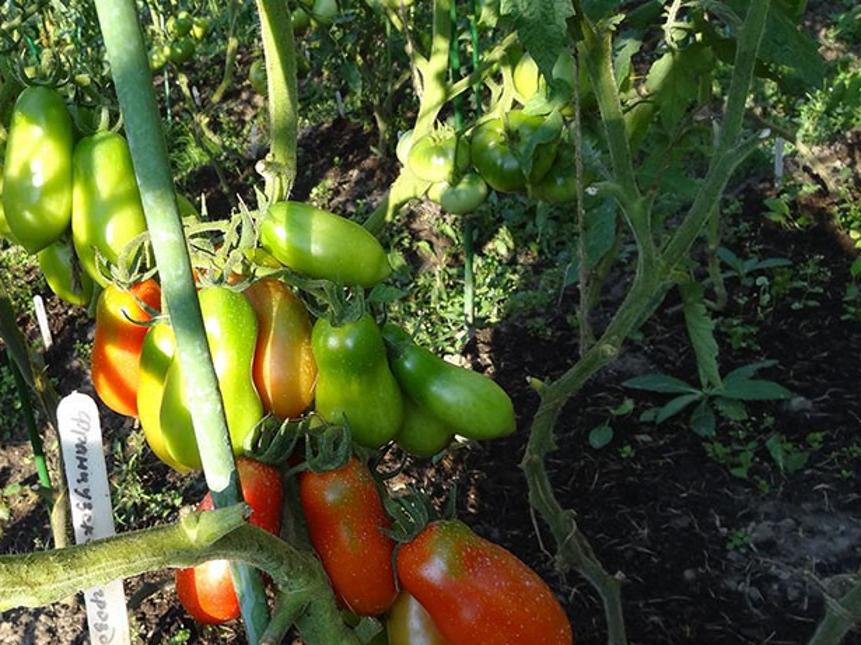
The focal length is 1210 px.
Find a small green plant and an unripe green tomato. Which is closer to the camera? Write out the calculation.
Small green plant: at (709, 396), depth ≈ 110.1 cm
Unripe green tomato: at (38, 168), depth ≈ 49.4 cm
Comparison: 49.4 < 110.1
Answer: unripe green tomato
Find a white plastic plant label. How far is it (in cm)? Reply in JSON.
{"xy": [95, 529], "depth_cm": 53.7}
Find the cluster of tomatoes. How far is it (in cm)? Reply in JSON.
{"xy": [287, 382], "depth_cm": 50.3}
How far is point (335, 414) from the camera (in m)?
0.50
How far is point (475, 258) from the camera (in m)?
1.43
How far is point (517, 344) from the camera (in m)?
1.24
